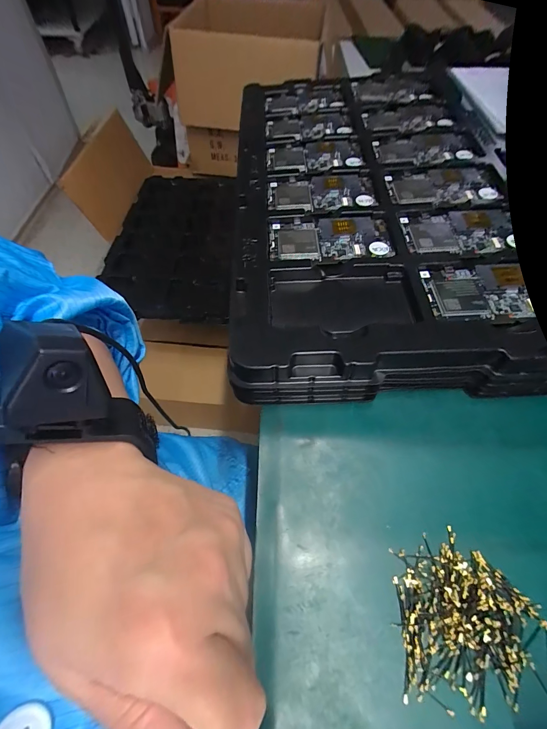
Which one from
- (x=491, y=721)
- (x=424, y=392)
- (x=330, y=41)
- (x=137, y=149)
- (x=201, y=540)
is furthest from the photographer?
(x=330, y=41)

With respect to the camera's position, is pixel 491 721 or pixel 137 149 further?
pixel 137 149

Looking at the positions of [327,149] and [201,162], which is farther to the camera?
[201,162]

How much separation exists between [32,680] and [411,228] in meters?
0.43

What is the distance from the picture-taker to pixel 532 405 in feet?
0.94

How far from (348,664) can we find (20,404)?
0.23 metres

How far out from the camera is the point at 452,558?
22.4 cm

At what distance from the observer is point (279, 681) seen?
196mm

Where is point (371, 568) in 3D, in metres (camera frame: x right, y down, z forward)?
(0.068, 0.140, 0.224)

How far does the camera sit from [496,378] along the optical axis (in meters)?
0.27

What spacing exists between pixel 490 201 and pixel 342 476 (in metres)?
0.35

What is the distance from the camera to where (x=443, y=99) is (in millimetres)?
493

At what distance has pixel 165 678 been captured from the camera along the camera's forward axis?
91mm

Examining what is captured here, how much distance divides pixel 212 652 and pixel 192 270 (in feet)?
2.46

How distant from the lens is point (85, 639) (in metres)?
0.09

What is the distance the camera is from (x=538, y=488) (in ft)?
0.81

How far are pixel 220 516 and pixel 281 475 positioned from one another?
137mm

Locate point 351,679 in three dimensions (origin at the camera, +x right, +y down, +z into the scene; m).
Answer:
(0.047, 0.190, 0.196)

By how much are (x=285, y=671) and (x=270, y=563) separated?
0.186ft

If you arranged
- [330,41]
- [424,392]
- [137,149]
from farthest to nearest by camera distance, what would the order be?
[330,41]
[137,149]
[424,392]

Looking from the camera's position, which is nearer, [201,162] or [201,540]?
[201,540]

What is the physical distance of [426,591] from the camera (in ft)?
0.70

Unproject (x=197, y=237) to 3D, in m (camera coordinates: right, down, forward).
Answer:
(-0.190, -0.321, 0.816)
